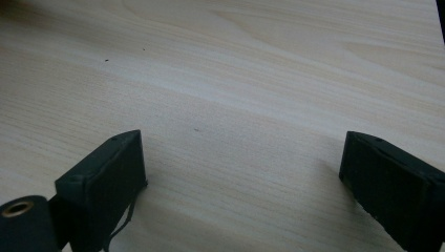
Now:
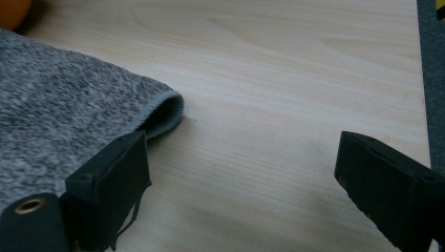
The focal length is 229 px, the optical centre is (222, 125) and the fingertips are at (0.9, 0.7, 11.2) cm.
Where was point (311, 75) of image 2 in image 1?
[332, 82]
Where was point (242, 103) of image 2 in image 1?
[254, 111]
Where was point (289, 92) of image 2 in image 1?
[308, 102]
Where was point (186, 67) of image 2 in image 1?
[185, 64]
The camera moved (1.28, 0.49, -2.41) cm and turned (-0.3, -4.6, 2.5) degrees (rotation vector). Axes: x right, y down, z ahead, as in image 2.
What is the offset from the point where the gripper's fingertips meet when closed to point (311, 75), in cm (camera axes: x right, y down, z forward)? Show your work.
Match in image 1: (332, 82)
Lens distortion: small
Corrected for the turn = (332, 82) rotated by (0.3, 4.6, -2.5) degrees = (354, 73)
Parallax in x = 354 - 311 = 43 px
Pixels from centre = 354 - 222 = 132 px
Depth = (focal length * move right - pixels from centre * move ahead) / parallax = (229 * 1.28 - 132 * (-2.41)) / 43 = (293.12 - (-318.12)) / 43 = 611.24 / 43 = 14.2 cm
Right of the camera = (x - centre x) * depth / focal length = (311 - 222) * 14.2 / 229 = 5.5 cm
Down from the camera = (y - centre y) * depth / focal length = (75 - 125) * 14.2 / 229 = -3.1 cm
Offset = (right, down, depth) - fingertips = (5.5, -3.1, 14.2) - (0.9, 0.7, 11.2) = (4.6, -3.8, 3.0) cm
If I closed now, would that point be between the fingertips? no
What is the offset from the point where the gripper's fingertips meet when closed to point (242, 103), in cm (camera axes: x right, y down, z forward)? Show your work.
Match in image 1: (254, 111)
Lens distortion: small
Corrected for the turn = (254, 111) rotated by (0.3, 4.6, -2.5) degrees = (272, 108)
Parallax in x = 272 - 242 = 30 px
Pixels from centre = 272 - 222 = 50 px
Depth = (focal length * move right - pixels from centre * move ahead) / parallax = (229 * 1.28 - 50 * (-2.41)) / 30 = (293.12 - (-120.5)) / 30 = 413.62 / 30 = 13.8 cm
Right of the camera = (x - centre x) * depth / focal length = (242 - 222) * 13.8 / 229 = 1.2 cm
Down from the camera = (y - centre y) * depth / focal length = (103 - 125) * 13.8 / 229 = -1.3 cm
Offset = (right, down, depth) - fingertips = (1.2, -1.3, 13.8) - (0.9, 0.7, 11.2) = (0.3, -2.0, 2.6) cm
If I closed now, would that point be between the fingertips? no
